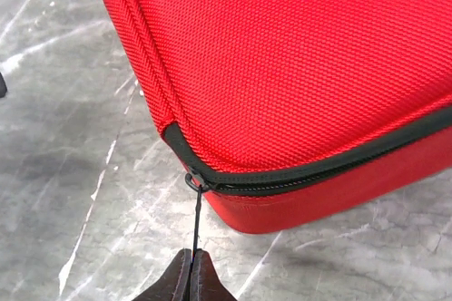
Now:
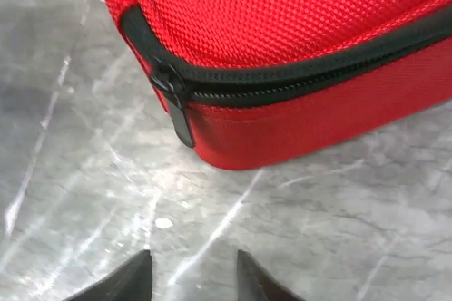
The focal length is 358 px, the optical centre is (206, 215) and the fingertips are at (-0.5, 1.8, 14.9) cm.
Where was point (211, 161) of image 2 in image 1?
[235, 227]
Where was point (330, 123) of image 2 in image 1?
[335, 198]
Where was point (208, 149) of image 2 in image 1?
[232, 219]
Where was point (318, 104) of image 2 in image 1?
[320, 190]
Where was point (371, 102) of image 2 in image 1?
[368, 181]
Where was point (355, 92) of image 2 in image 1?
[353, 177]
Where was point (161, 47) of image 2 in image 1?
[193, 154]
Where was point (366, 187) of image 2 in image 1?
[372, 248]
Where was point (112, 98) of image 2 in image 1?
[150, 174]
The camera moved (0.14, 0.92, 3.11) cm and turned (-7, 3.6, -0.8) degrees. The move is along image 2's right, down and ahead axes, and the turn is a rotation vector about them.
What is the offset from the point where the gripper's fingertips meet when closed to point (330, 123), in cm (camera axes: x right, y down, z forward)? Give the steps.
Match in image 1: (335, 198)
Lens distortion: small
With the camera's turn undone = (335, 198) rotated by (7, -3.6, 0.8) degrees = (312, 156)
Disparity in y = 156 - 123 = 33 px
Pixels from centre = 156 - 215 = -59 px
Depth = (focal length * move down - pixels from centre * move ahead) / disparity = (358 * 0.92 - (-59) * 3.11) / 33 = (329.36 - (-183.49)) / 33 = 512.85 / 33 = 15.5 cm
Right of the camera = (x - centre x) * depth / focal length = (330 - 206) * 15.5 / 358 = 5.4 cm
Down from the camera = (y - centre y) * depth / focal length = (123 - 215) * 15.5 / 358 = -4.0 cm
From the fingertips = (right, down, depth) - fingertips = (5.4, -4.0, 15.5) - (-0.5, 1.8, 14.9) = (5.9, -5.8, 0.6) cm
Between the fingers? no
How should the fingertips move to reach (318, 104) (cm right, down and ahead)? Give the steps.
Match in image 1: (320, 190)
Lens distortion: small
With the camera's turn undone = (320, 190) rotated by (7, -3.6, 0.8) degrees = (298, 148)
Disparity in y = 148 - 104 = 44 px
Pixels from centre = 148 - 215 = -67 px
Depth = (focal length * move down - pixels from centre * move ahead) / disparity = (358 * 0.92 - (-67) * 3.11) / 44 = (329.36 - (-208.37)) / 44 = 537.73 / 44 = 12.2 cm
Right of the camera = (x - centre x) * depth / focal length = (318 - 206) * 12.2 / 358 = 3.8 cm
Down from the camera = (y - centre y) * depth / focal length = (104 - 215) * 12.2 / 358 = -3.8 cm
From the fingertips = (right, down, depth) - fingertips = (3.8, -3.8, 12.2) - (-0.5, 1.8, 14.9) = (4.3, -5.6, -2.7) cm
Between the fingers? no
